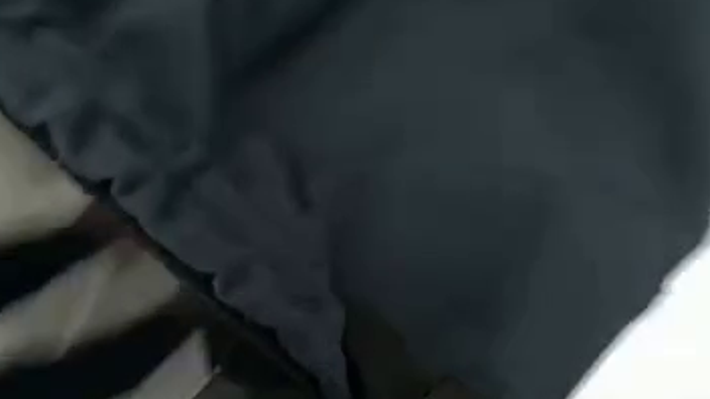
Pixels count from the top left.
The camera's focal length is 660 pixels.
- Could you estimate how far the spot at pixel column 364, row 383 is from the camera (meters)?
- 0.076 meters
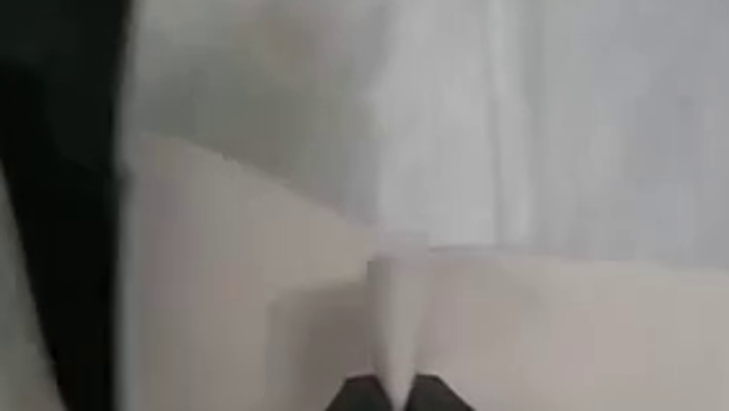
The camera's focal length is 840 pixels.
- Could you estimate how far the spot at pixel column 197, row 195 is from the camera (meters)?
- 0.156 meters
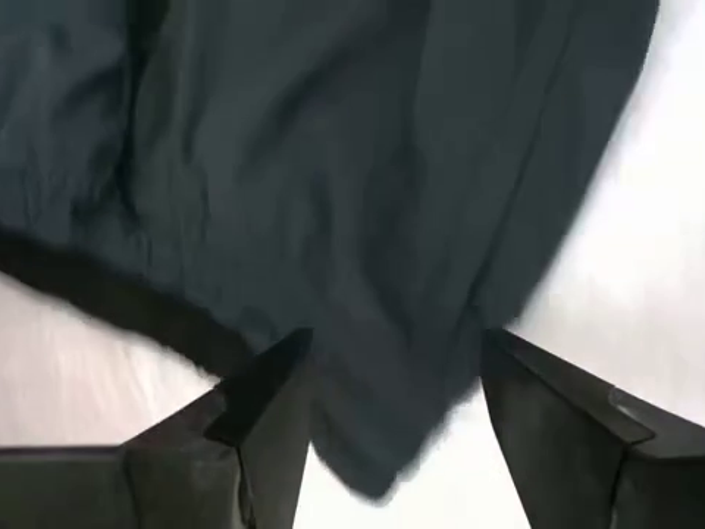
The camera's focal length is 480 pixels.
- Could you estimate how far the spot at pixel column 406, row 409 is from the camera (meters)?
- 0.198 meters
